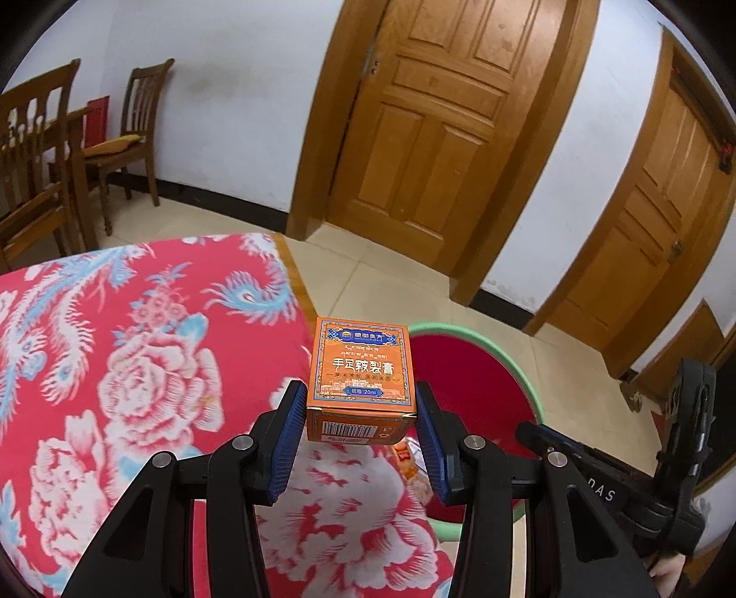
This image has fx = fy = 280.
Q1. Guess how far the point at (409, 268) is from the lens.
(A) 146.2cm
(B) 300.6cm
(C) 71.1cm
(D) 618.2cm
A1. A

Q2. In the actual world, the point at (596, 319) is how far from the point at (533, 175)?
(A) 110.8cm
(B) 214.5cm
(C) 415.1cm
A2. A

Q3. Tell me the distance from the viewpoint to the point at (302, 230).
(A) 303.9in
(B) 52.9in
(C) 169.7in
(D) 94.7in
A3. B

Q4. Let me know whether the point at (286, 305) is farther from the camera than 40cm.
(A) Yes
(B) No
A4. B

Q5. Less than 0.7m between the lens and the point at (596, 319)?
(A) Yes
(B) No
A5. B

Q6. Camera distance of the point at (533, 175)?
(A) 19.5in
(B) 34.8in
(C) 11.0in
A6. B

